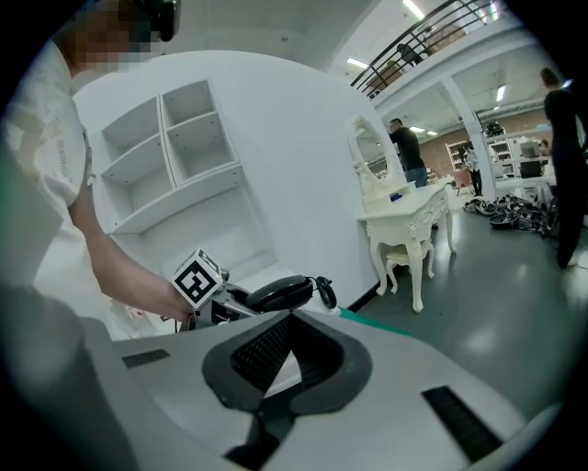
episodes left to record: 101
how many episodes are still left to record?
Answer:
101 episodes
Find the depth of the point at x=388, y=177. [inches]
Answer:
The point at x=388, y=177 sits about 43.2 inches away.
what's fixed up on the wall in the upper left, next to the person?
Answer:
white open shelves
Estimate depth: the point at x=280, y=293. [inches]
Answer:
Around 10.0 inches.
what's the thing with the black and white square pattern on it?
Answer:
it's a square marker tag, like the ones used for tracking.
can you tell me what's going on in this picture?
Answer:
a fisheye view past a dark gripper shows a person in a white top reaching out near some white shelves, with a big room and other people in the background.
